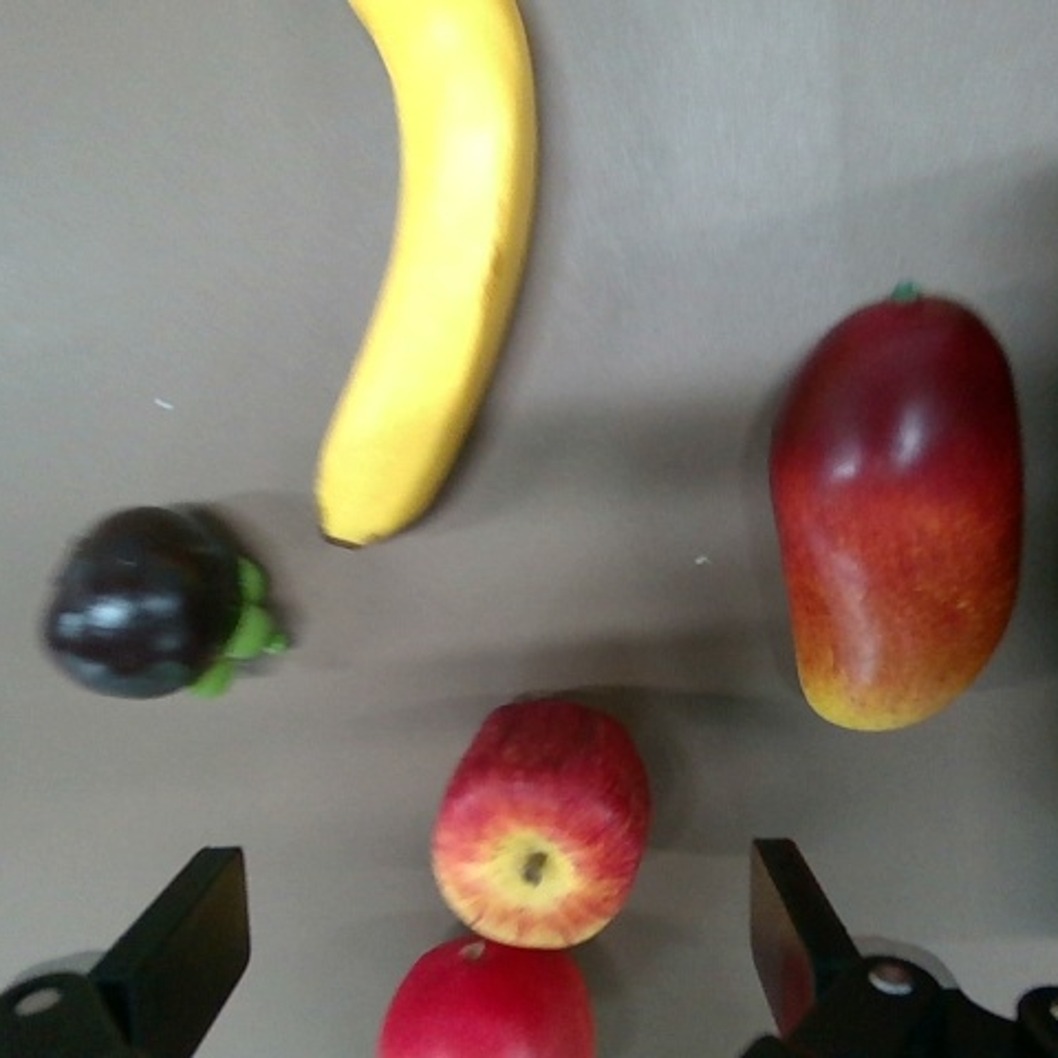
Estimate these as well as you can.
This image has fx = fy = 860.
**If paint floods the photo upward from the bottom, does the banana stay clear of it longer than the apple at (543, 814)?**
Yes.

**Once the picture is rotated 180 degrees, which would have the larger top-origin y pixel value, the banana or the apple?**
The banana.

